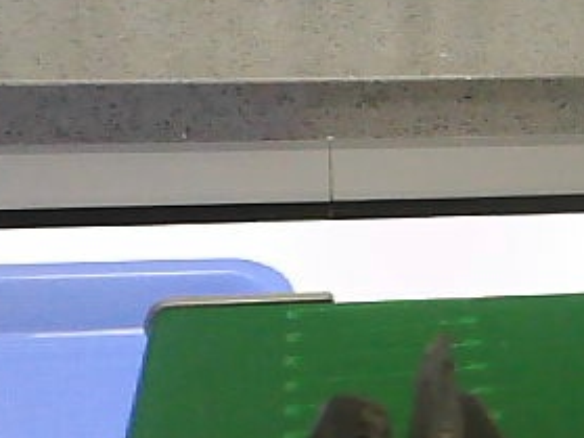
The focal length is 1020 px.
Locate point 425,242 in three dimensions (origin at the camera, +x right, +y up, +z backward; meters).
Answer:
(0.080, -0.014, -0.609)

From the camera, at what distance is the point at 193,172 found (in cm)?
63.3

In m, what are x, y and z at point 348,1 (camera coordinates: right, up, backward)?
(0.039, 0.148, -0.698)

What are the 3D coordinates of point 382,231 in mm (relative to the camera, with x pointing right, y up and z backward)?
(55, -8, -621)

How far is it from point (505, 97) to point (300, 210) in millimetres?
148

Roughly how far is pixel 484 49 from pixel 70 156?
0.839ft

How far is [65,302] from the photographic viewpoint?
54.2 cm

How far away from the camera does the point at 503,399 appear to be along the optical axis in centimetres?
38.6

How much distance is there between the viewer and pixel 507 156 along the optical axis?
0.612 metres

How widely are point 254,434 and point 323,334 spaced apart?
62 millimetres

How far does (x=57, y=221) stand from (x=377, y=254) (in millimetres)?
202

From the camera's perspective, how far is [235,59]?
615 millimetres

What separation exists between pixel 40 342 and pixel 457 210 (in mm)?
258

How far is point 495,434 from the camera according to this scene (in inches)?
3.96

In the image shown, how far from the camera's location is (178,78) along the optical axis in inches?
23.37

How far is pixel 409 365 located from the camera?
1.334ft

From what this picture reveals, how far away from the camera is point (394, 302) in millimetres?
443

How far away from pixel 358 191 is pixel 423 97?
0.255ft
